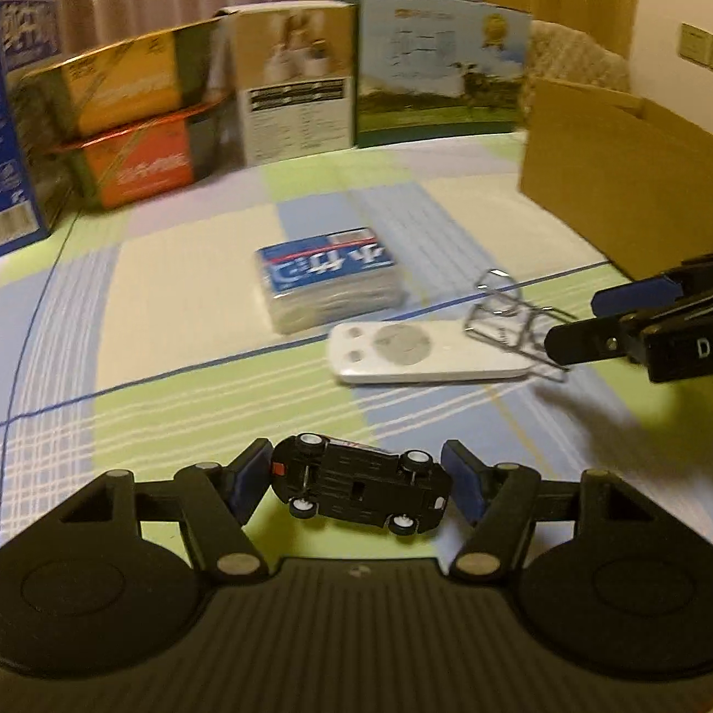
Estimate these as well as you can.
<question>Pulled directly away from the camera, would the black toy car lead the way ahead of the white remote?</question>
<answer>No</answer>
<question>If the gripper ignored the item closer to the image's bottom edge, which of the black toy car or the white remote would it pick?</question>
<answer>The white remote</answer>
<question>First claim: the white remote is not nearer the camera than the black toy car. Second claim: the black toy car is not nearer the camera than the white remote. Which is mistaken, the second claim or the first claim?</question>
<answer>The second claim</answer>
